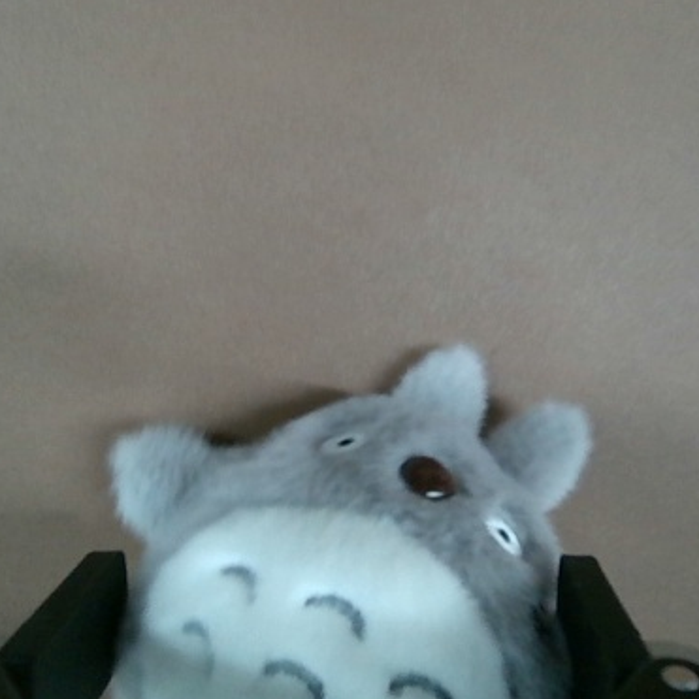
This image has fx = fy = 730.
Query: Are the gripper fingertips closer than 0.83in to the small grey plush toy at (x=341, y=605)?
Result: No
